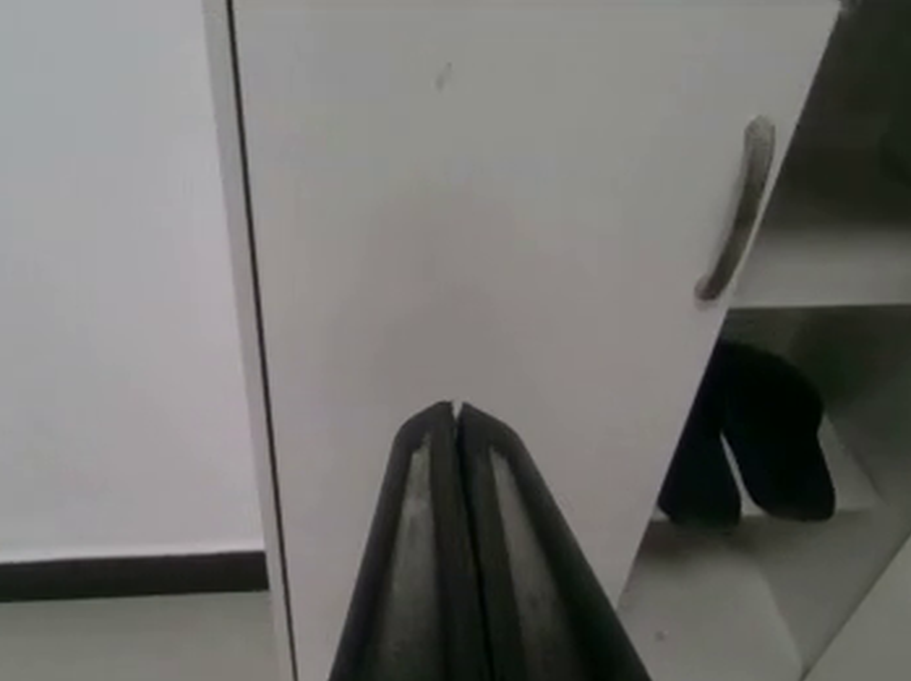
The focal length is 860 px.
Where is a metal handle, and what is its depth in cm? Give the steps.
Pixel: (758, 134)
Endpoints: (712, 301), (768, 122)
Apparent size = √((768 − 712)² + (301 − 122)²) = 188 px
Actual size ≈ 9.0 cm
Distance = focal length × actual size ÷ apparent size = 860 × 9.0 ÷ 188 = 41.2 cm
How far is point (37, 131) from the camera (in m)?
0.635
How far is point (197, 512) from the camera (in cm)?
94.7
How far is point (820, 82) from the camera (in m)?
0.658
